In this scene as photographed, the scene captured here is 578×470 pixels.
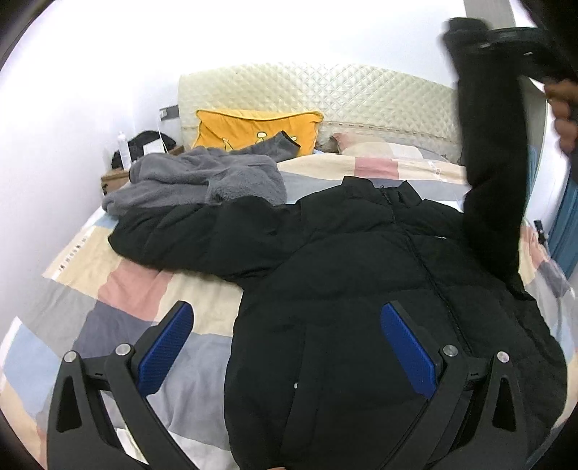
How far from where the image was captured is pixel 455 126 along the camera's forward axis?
94.8 cm

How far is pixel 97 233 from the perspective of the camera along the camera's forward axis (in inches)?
19.67

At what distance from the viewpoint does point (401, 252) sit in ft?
1.163

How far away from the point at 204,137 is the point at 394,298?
1082mm

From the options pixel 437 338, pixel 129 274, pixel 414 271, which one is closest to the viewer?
pixel 437 338

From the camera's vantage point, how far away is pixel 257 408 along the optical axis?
16.8cm

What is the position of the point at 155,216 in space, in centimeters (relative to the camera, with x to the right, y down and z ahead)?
(-30.9, -5.2, 45.8)

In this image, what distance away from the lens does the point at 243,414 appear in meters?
0.160

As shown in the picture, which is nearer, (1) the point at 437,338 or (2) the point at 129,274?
(1) the point at 437,338

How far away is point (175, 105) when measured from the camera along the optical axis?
3.635 feet

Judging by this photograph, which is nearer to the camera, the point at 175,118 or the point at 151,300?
the point at 151,300

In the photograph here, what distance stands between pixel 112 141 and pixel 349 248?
1.543 m

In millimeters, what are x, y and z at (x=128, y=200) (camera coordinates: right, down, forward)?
(-468, -113, 530)

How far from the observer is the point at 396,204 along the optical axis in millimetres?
492

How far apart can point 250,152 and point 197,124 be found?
49.5 centimetres

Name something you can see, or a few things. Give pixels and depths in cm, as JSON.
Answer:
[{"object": "quilted headboard", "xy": [325, 94], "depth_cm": 97.9}, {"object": "orange pillow", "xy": [252, 130], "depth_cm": 97.9}, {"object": "grey fleece garment", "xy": [202, 177], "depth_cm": 59.0}, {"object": "black puffer jacket", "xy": [361, 289], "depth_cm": 30.2}]

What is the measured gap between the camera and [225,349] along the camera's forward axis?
270 mm

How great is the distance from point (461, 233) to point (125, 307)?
2.325 ft
